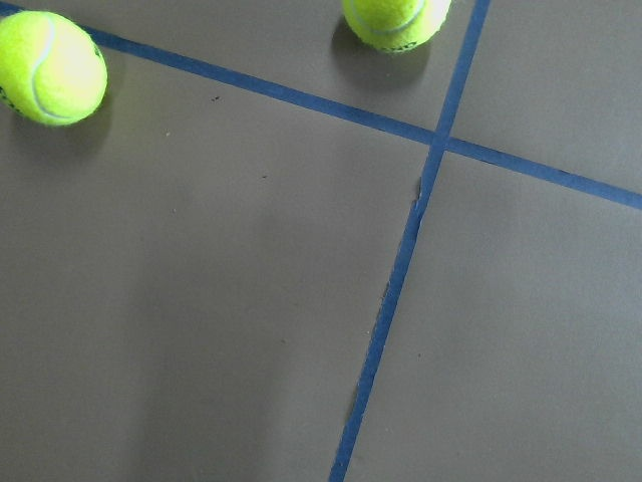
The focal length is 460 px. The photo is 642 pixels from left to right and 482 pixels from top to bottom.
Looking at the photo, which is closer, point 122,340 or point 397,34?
point 397,34

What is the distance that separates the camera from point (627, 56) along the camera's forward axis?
324 mm

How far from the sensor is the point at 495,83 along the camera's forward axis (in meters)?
0.325

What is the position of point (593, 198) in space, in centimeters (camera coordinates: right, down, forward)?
(18.8, -2.9, 32.2)

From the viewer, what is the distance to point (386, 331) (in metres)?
0.321

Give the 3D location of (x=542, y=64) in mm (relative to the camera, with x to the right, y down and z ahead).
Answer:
(154, -122, 325)

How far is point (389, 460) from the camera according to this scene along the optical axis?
0.319 m

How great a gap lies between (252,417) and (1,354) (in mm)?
181

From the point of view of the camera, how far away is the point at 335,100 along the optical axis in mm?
326

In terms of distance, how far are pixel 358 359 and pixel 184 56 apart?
24.5 centimetres

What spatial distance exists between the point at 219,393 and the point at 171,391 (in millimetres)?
34

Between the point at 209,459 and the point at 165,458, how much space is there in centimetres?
3.1

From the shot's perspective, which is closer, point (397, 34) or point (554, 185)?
point (397, 34)

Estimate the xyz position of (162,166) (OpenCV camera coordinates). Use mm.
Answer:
(-113, -51, 326)

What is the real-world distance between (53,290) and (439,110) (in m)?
0.298

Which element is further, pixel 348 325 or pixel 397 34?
pixel 348 325

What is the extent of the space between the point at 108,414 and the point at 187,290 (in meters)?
0.101

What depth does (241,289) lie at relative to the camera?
12.72 inches

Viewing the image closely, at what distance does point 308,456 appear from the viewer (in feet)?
1.048

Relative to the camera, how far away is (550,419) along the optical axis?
318 mm

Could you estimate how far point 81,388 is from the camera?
0.322m
